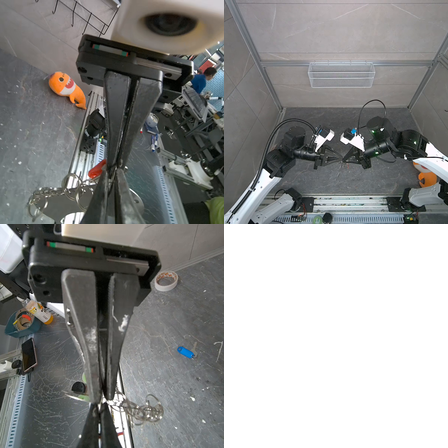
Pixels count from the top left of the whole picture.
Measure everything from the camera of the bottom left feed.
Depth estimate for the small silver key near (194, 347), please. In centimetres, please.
44.5 cm from the camera.
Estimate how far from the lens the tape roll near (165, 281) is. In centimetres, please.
58.9 cm or so.
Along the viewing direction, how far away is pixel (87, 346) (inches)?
3.0 in.
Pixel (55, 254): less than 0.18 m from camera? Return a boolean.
true
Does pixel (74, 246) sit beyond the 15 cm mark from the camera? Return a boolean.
false
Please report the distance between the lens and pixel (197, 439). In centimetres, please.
About 34.8 cm from the camera.
